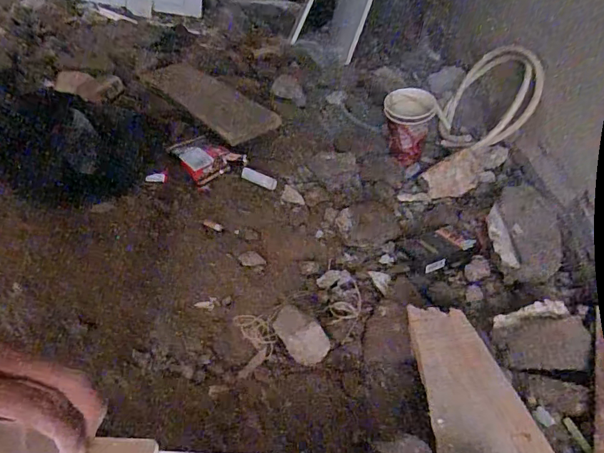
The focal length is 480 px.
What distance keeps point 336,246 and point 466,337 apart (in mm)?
206

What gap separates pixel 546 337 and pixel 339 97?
60.4 centimetres

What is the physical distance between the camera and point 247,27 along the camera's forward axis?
3.921ft

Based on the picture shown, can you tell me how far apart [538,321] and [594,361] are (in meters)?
0.059

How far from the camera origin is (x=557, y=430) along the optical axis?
42.5cm

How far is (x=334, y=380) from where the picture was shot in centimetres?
44.2

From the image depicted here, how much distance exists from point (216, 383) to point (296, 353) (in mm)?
78

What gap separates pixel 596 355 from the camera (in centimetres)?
45.7

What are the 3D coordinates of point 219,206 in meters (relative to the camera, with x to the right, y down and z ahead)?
(-0.113, -0.028, 0.654)

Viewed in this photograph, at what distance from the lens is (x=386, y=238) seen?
2.040 ft

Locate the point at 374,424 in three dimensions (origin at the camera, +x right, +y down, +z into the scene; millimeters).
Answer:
(61, 165, 398)

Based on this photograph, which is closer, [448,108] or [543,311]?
[543,311]

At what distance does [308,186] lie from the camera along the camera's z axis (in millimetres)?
709

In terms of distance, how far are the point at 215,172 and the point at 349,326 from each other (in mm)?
326

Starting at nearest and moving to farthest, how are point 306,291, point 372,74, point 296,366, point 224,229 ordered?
point 296,366, point 306,291, point 224,229, point 372,74

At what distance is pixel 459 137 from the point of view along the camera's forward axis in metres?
0.760

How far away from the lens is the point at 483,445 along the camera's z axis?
0.375 m

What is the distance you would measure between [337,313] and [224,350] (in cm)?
12.4

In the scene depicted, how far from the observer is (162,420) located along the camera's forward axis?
40.4 cm

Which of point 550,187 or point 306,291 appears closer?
point 306,291

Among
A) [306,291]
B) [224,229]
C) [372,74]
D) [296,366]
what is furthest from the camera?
[372,74]

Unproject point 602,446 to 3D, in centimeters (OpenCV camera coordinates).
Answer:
(25.4, 18.6, 40.3)

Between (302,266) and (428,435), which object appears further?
(302,266)
